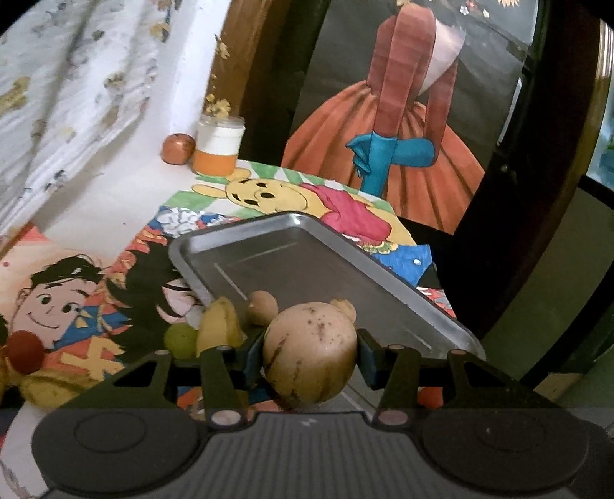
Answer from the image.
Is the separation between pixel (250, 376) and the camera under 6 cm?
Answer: no
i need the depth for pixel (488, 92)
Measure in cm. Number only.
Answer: 59.2
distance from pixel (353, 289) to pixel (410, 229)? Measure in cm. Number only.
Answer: 63.9
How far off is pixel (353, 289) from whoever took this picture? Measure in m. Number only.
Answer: 0.302
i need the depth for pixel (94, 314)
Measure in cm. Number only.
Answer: 17.6
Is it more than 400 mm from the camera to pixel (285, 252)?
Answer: no
